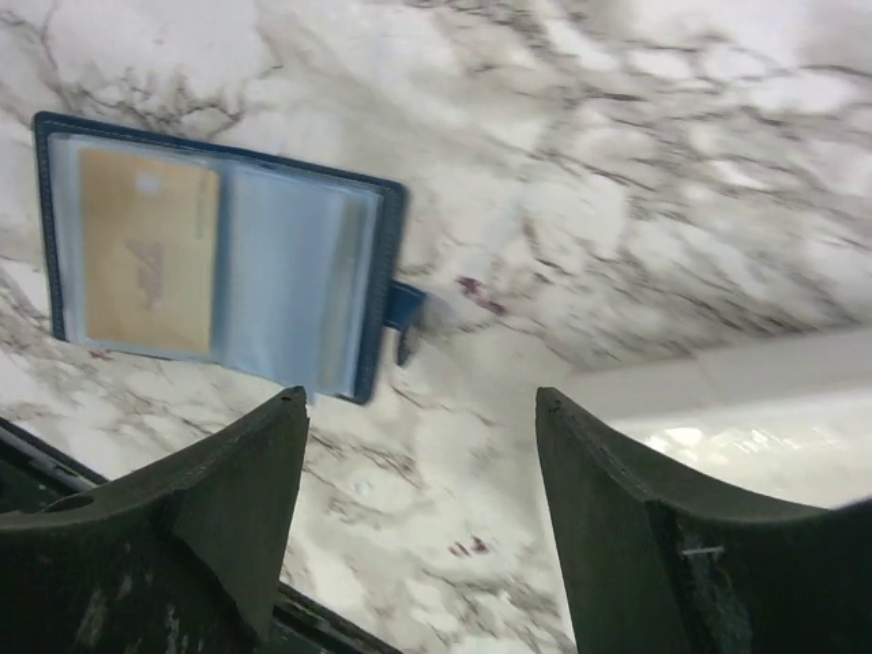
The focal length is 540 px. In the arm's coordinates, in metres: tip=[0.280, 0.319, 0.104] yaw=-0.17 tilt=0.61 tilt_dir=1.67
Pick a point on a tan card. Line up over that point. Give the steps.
Tan card: at (150, 210)
Where the gripper would land: (467, 318)
Error right in the picture ≈ -0.131 m
Error up in the picture ≈ 0.050 m
Picture right, in the arm's axes = (cos(yaw), sin(yaw)) = (cos(-0.17), sin(-0.17)) = (0.986, -0.169)
Picture up, in the arm's axes = (-sin(yaw), cos(yaw)) = (0.169, 0.986)
Move = error right × picture right + error up × picture up = -0.131 × (0.986, -0.169) + 0.050 × (0.169, 0.986) = (-0.121, 0.071) m
Goal = tip + move = (0.280, 0.319) + (-0.121, 0.071) = (0.159, 0.390) m
Distance to move = √((-0.121)² + 0.071²) = 0.140 m
Already lined up (within 0.02 m)? 0.140 ≥ 0.02, so no
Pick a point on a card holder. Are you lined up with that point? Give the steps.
Card holder: at (240, 259)
Where the gripper would land: (467, 318)
Error right in the picture ≈ -0.098 m
Error up in the picture ≈ 0.027 m
Picture right, in the arm's axes = (cos(yaw), sin(yaw)) = (cos(-0.17), sin(-0.17)) = (0.986, -0.169)
Picture up, in the arm's axes = (-sin(yaw), cos(yaw)) = (0.169, 0.986)
Move = error right × picture right + error up × picture up = -0.098 × (0.986, -0.169) + 0.027 × (0.169, 0.986) = (-0.092, 0.043) m
Goal = tip + move = (0.280, 0.319) + (-0.092, 0.043) = (0.188, 0.362) m
Distance to move = √((-0.092)² + 0.043²) = 0.102 m
Lined up (within 0.02 m)? 0.102 ≥ 0.02, so no
